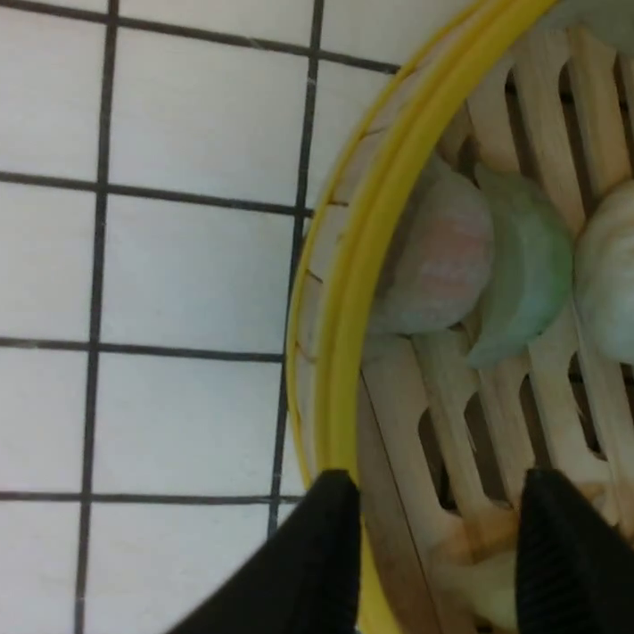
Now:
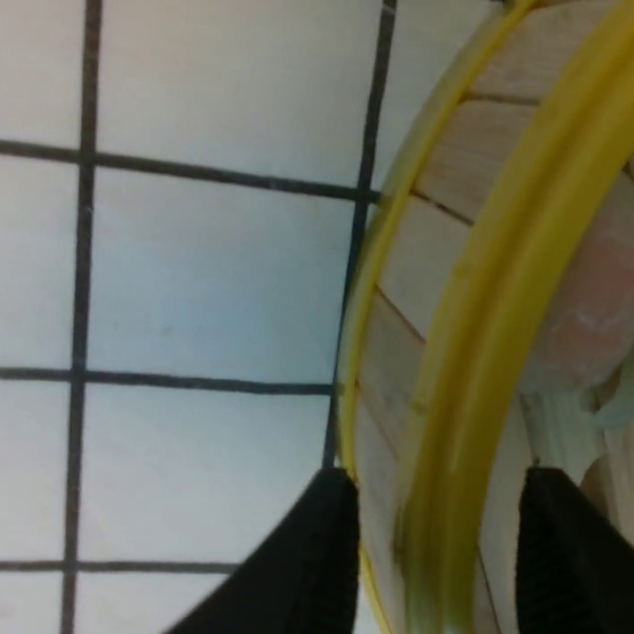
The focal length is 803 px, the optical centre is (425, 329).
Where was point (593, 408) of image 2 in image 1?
[467, 352]
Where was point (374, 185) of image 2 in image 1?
[307, 205]
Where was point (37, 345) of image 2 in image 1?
[63, 323]
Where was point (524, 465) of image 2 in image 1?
[419, 395]
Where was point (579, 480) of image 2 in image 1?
[462, 409]
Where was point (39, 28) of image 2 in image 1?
[71, 102]
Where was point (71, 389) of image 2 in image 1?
[89, 357]
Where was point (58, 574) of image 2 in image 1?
[77, 504]
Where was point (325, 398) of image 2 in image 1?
[278, 365]
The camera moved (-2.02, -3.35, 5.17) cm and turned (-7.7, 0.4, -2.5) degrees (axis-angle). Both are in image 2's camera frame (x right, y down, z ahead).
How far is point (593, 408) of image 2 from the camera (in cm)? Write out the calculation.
In image 1: (467, 352)
Lens distortion: small
Corrected for the turn = (467, 352) rotated by (7.7, -0.4, 2.5) degrees = (463, 246)
Parallax in y = 246 − 408 = -162 px
Pixels from centre = 246 − 329 = -83 px
Depth = (focal length × move down − pixels from centre × move ahead) / parallax = (803 × (-3.35) − (-83) × 5.17) / (-162) = (-2690.05 − (-429.11)) / (-162) = -2260.94 / (-162) = 14.0 cm
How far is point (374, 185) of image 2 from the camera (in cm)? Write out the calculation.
In image 1: (307, 205)
Lens distortion: small
Corrected for the turn = (307, 205) rotated by (7.7, -0.4, 2.5) degrees = (306, 86)
Parallax in y = 86 − 185 = -99 px
Pixels from centre = 86 − 329 = -243 px
Depth = (focal length × move down − pixels from centre × move ahead) / parallax = (803 × (-3.35) − (-243) × 5.17) / (-99) = (-2690.05 − (-1256.31)) / (-99) = -1433.74 / (-99) = 14.5 cm
